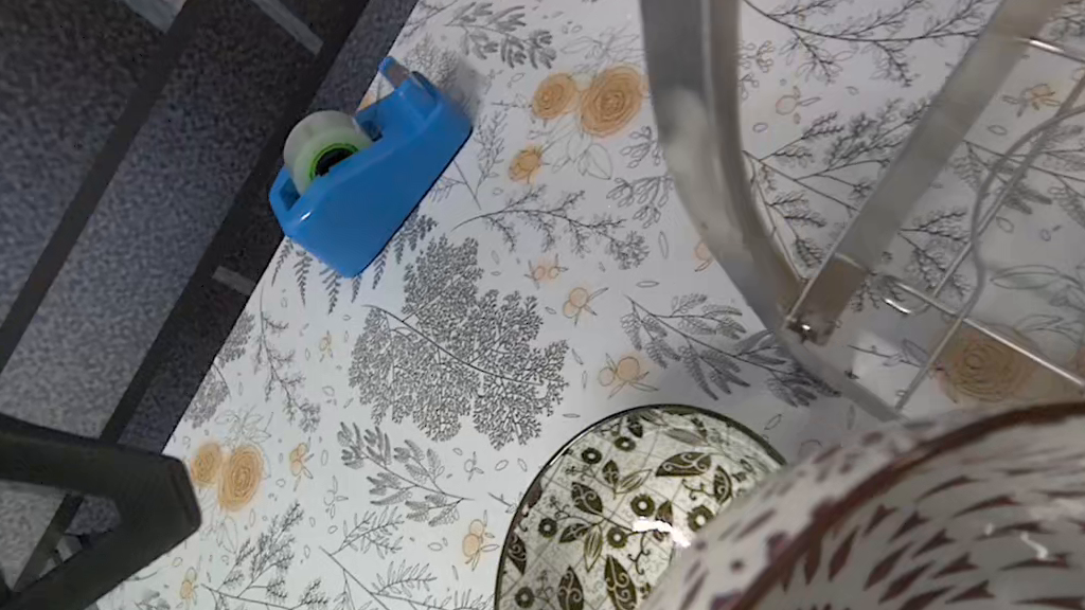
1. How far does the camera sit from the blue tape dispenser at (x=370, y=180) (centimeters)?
40.5 cm
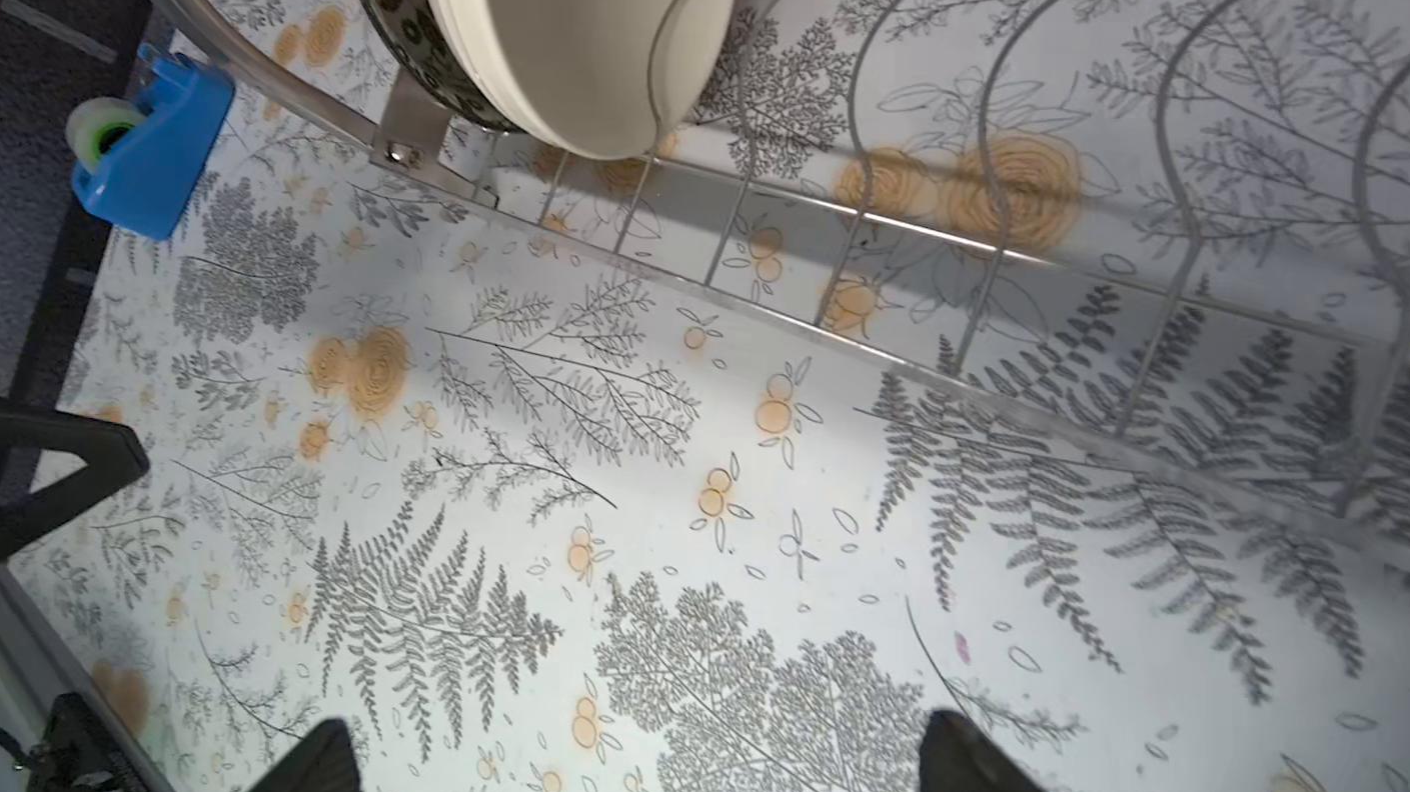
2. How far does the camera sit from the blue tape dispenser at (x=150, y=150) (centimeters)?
45.1 cm
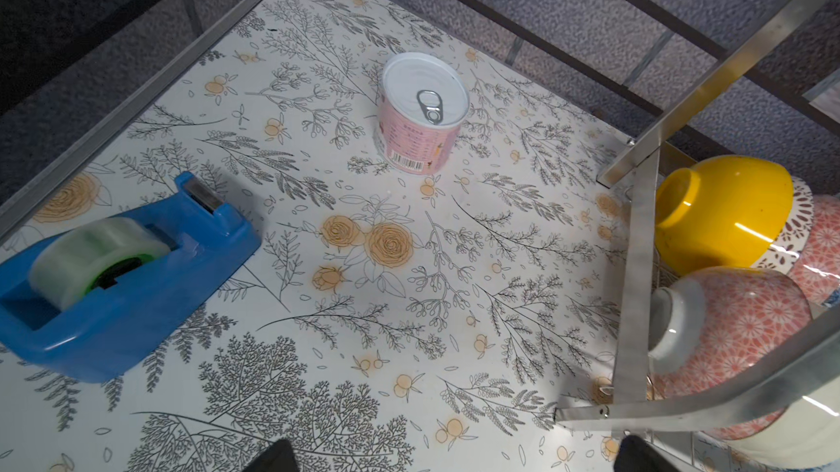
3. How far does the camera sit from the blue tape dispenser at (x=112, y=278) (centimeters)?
16.7 cm
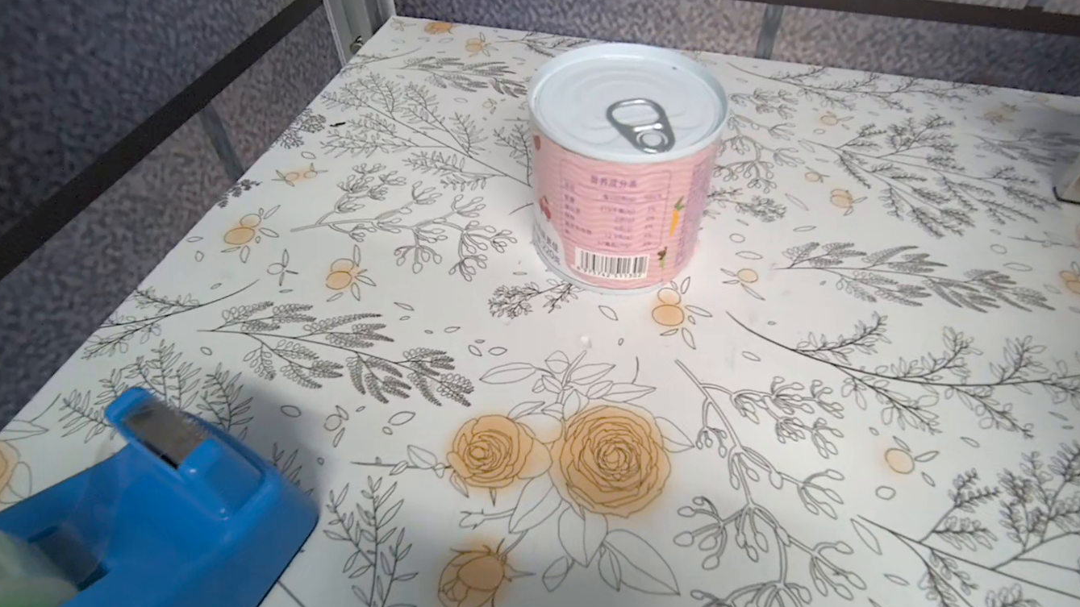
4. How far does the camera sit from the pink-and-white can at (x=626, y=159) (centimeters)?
18.0 cm
